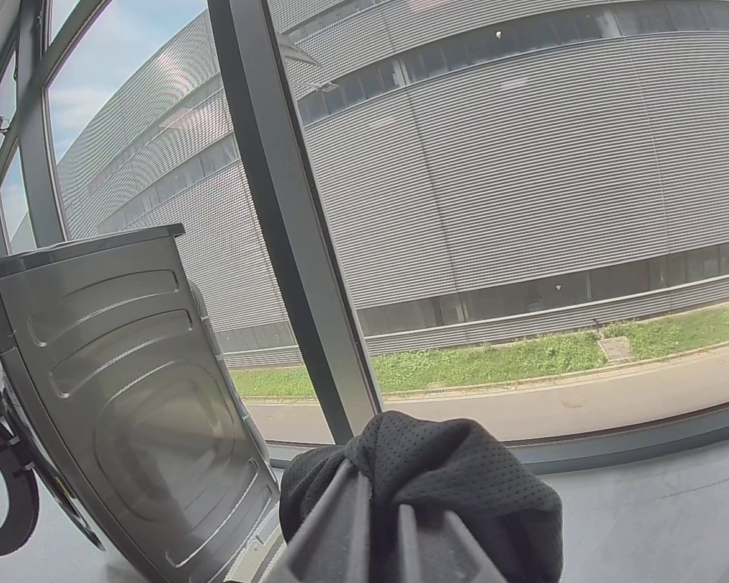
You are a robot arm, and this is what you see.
Q: How far off is the spot at pixel 326,146 from whoever took this picture, in centimeters? Just the number.
A: 73.0
Q: Depth of the spot at pixel 152,183 from the viewer, in centimeters? Just the number.
A: 97.4
Q: In the actual world, the spot at pixel 187,483 is how far from the spot at pixel 326,146, in centimeters? Just the number.
A: 78.6
